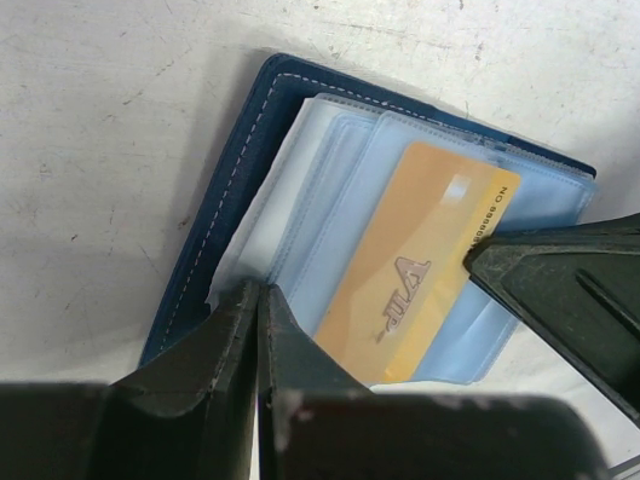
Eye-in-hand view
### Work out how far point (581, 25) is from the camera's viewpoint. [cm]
17.2 centimeters

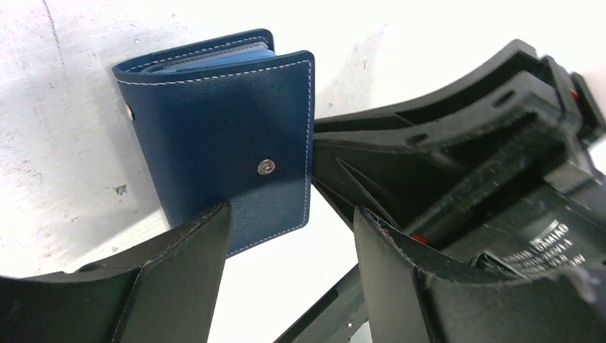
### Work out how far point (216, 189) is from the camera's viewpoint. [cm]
14.0 centimeters

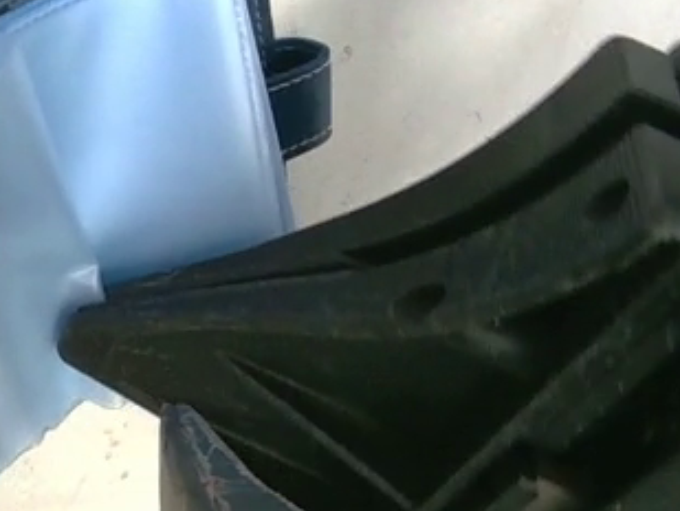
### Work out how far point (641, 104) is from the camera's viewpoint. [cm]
17.0 centimeters

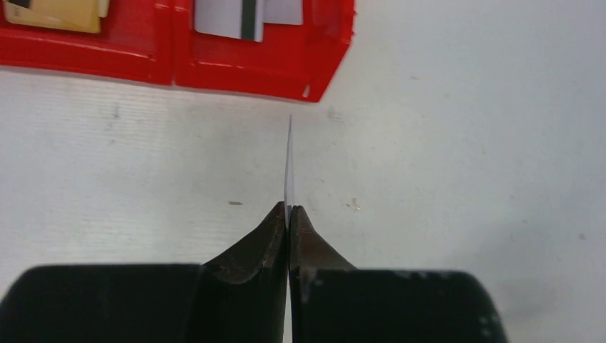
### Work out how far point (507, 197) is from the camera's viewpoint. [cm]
40.6 centimeters

